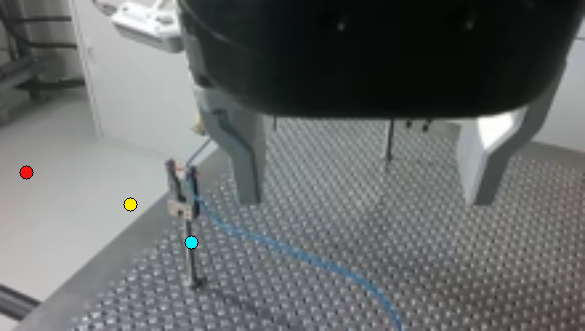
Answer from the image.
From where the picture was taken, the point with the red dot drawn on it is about 6.7 feet away.
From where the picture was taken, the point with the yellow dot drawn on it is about 6.3 feet away.
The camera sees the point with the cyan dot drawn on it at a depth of 2.1 feet.
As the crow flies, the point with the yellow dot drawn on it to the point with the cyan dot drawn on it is 4.3 feet.
